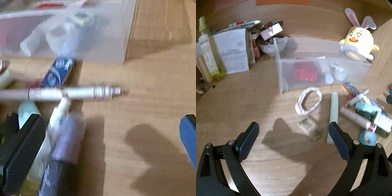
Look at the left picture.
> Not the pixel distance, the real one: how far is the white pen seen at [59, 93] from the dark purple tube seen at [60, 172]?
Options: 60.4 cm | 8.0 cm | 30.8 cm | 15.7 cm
8.0 cm
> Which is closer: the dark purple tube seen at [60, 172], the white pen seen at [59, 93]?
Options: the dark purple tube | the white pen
the dark purple tube
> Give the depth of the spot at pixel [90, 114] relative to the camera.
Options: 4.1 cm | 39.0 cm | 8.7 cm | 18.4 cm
18.4 cm
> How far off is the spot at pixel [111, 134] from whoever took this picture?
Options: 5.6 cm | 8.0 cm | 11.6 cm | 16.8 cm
16.8 cm
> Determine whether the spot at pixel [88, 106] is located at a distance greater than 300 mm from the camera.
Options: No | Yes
No
